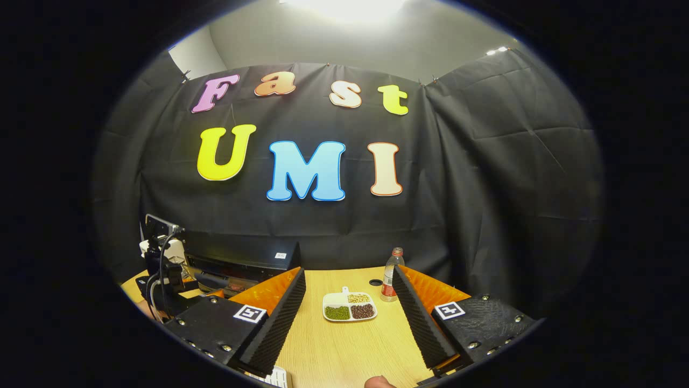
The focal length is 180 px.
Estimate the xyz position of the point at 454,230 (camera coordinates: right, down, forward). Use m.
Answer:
(0.567, 0.196, 0.774)

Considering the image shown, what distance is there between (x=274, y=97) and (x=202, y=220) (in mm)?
792

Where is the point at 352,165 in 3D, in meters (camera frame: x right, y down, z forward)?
(0.031, -0.170, 0.792)

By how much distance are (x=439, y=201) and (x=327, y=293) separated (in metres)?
0.765

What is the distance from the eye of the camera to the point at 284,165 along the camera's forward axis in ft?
2.333

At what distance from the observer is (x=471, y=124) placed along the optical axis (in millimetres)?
705

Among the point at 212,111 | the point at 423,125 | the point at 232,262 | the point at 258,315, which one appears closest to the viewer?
the point at 258,315

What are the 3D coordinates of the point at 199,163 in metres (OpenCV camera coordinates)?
(-0.696, -0.189, 0.591)

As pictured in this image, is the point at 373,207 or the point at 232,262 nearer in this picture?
the point at 232,262

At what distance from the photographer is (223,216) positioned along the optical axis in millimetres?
615

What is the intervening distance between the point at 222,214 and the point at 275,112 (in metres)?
0.611

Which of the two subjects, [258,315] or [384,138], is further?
[384,138]

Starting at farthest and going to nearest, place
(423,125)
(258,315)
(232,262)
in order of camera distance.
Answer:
(423,125)
(232,262)
(258,315)

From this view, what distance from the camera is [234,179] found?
64.6cm

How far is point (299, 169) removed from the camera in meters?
0.726

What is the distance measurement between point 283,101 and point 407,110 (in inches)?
29.79

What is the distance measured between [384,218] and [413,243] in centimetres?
23.0

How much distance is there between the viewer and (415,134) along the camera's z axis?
0.919 m

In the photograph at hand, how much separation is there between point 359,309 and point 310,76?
4.221 feet

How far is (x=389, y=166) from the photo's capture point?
83.9 centimetres

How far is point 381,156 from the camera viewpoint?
2.745 feet

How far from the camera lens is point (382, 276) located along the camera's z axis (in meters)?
0.594

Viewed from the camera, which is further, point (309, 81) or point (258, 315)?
point (309, 81)
